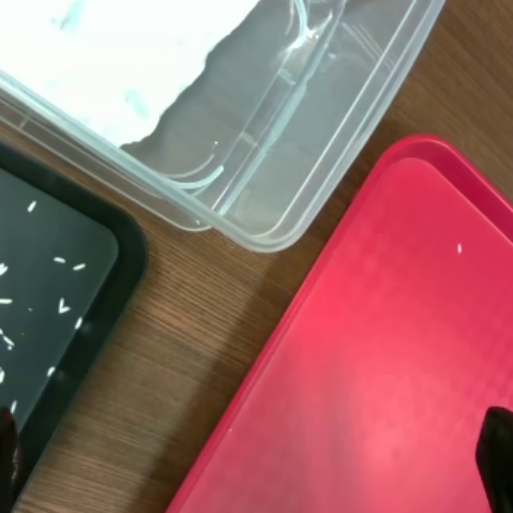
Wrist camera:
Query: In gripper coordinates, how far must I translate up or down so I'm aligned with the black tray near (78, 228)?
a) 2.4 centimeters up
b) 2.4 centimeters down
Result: b
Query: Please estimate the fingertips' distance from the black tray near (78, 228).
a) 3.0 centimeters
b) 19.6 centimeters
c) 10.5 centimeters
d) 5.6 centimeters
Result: b
